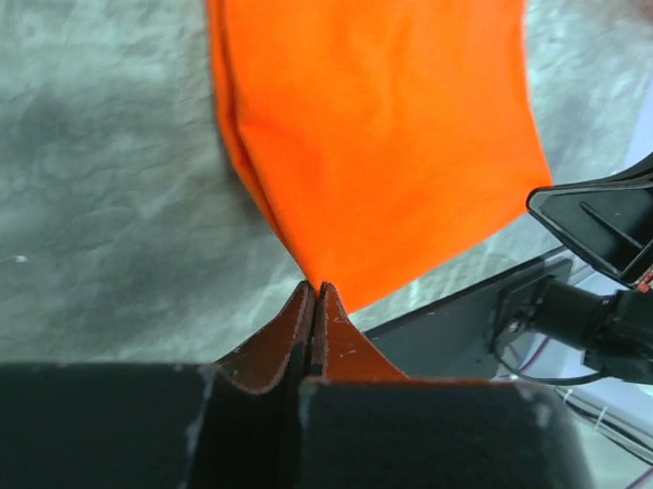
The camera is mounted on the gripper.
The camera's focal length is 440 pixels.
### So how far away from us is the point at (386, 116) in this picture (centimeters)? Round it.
22

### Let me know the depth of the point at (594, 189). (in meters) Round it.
0.28

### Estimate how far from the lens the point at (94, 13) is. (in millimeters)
126

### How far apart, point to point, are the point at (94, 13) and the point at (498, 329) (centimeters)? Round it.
41

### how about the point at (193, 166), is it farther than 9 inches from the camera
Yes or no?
no

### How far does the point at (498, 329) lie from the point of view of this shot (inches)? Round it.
17

